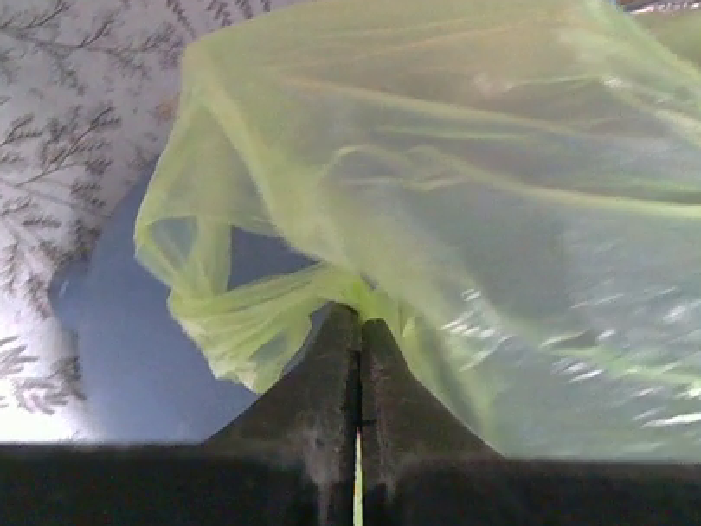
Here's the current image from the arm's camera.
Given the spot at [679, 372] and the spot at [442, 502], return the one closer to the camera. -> spot at [442, 502]
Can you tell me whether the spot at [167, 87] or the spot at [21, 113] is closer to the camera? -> spot at [21, 113]
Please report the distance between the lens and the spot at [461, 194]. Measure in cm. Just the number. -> 13.9
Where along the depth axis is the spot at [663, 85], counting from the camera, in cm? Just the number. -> 13.6
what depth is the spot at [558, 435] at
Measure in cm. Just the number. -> 13.5
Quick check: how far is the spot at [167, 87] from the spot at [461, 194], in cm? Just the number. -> 26.1
